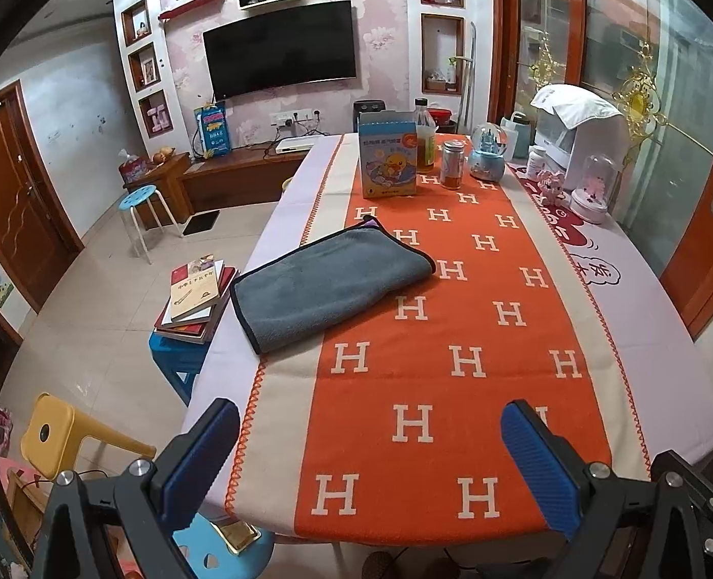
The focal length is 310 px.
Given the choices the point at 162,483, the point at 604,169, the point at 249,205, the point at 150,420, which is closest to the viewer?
the point at 162,483

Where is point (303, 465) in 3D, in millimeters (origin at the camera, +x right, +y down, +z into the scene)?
(-59, 190, 300)

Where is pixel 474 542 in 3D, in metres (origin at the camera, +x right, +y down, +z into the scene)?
(0.123, 0.263, 0.230)

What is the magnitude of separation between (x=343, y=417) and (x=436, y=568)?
0.825 meters

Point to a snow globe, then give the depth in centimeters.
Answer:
(488, 152), 70.5 centimeters

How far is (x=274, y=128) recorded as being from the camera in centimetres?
222.3

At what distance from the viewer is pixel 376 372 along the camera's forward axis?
1.243ft

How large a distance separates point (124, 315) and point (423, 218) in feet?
6.160

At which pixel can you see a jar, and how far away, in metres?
(453, 165), 0.668 metres

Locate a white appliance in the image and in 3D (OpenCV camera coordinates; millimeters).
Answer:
(580, 122), at (547, -433, 546)

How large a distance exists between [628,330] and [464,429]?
362mm

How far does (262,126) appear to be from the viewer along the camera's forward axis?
2.206m

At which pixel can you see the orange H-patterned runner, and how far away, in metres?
(435, 376), 0.368 metres

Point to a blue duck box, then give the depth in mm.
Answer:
(387, 160), 629 mm

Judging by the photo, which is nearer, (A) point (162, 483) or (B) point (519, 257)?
(A) point (162, 483)

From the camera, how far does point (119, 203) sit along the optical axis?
2.828m

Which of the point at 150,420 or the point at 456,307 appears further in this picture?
the point at 150,420

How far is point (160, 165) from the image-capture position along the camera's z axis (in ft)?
6.683

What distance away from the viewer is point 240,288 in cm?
49.2

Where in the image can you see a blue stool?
(177, 353)

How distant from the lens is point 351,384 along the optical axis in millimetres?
370

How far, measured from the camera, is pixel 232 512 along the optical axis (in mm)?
260

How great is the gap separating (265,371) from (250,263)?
0.241 metres
